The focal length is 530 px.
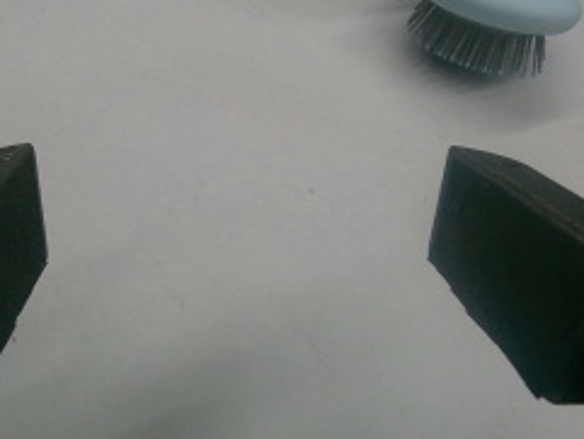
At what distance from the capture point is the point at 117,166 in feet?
0.59

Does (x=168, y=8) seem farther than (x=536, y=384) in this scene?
Yes

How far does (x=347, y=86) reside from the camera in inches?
9.70

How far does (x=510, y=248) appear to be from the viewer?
90 mm

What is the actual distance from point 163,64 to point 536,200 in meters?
0.18

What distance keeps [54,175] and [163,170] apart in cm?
3.7

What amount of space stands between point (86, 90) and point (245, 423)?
14.6 centimetres

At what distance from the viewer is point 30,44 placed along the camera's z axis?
0.22 meters

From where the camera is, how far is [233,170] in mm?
191

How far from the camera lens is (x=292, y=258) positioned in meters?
0.17

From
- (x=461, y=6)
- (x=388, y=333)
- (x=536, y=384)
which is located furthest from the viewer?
(x=461, y=6)

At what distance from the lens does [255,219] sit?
6.94 inches

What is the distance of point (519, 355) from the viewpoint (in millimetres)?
89

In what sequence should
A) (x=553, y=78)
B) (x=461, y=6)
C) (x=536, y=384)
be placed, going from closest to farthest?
(x=536, y=384), (x=461, y=6), (x=553, y=78)

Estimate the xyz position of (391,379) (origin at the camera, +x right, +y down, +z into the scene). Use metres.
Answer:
(0.026, 0.043, 0.148)

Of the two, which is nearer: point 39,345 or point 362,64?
point 39,345

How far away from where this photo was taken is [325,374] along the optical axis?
144mm

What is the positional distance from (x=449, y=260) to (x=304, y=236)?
0.07 m

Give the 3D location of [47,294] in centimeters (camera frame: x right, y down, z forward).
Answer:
(-6.8, 2.1, 13.8)

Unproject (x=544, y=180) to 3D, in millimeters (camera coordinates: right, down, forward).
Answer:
(41, -7, 94)

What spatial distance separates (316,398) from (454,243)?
2.33 inches

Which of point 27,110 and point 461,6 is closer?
point 27,110

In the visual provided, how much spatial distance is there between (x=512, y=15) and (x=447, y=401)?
167 mm
